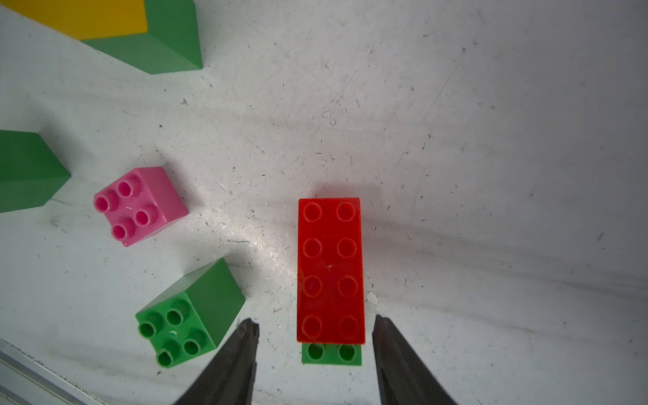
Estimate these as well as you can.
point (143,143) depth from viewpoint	136 millimeters.
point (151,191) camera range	121 millimeters.
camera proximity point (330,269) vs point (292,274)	Point (330,269).
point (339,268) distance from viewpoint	105 millimeters.
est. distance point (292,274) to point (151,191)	90 millimeters.
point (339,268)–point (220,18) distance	137 millimeters.
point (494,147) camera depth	123 millimeters.
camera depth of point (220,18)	122 millimeters.
